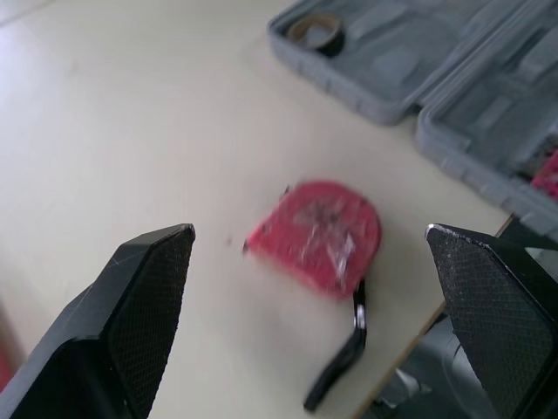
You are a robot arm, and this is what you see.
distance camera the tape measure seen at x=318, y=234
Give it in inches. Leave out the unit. 6.7
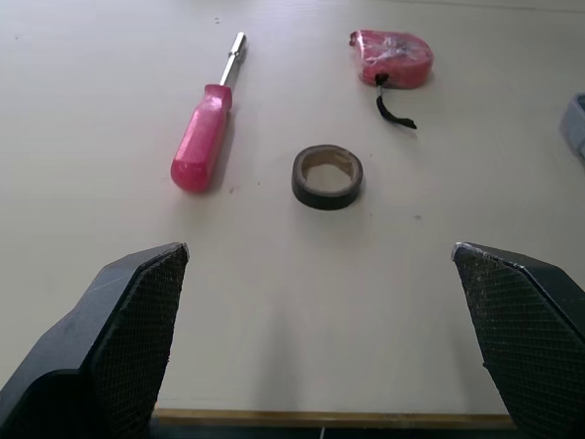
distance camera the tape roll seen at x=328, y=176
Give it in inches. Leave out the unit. 9.2
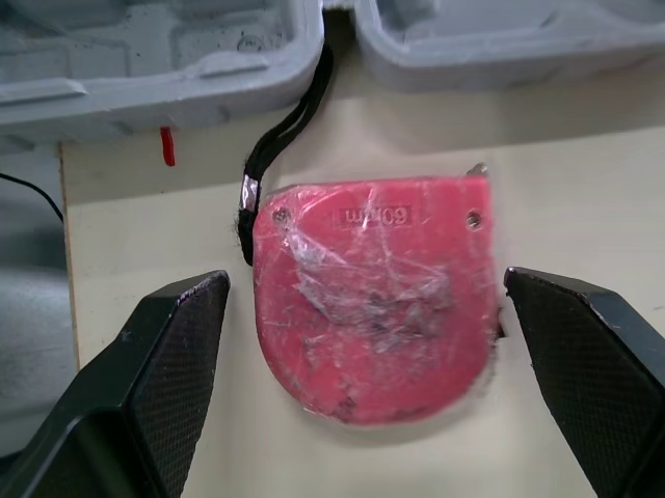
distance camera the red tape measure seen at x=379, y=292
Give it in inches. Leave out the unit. 3.6
